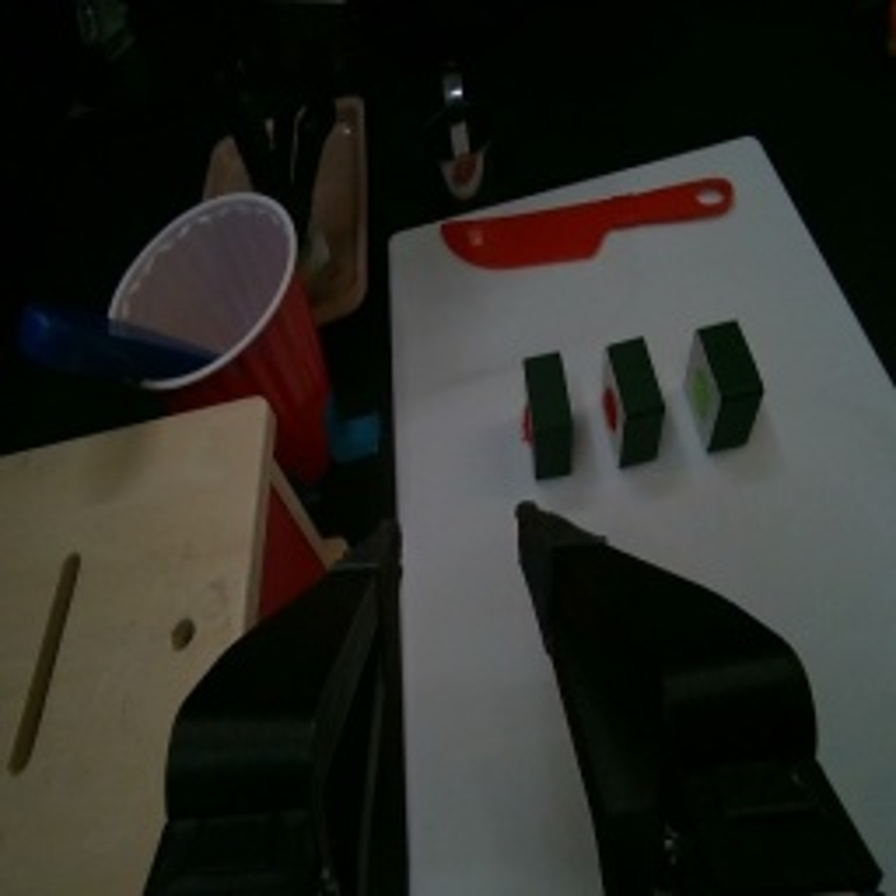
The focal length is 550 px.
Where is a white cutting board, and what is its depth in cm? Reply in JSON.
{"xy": [488, 316], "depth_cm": 36.1}
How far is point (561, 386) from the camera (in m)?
0.283
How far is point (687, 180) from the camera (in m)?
0.381
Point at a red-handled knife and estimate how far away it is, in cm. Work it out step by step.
Position in the image: (579, 232)
Endpoints: (451, 251), (734, 203)
Size in the image = sqrt((734 - 451)^2 + (251 - 203)^2) = 287 px
Physical size: about 19.0 cm
Depth = focal length * physical size / size in the image = 550 * 19.0 / 287 = 36.4 cm
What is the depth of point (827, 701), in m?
0.236
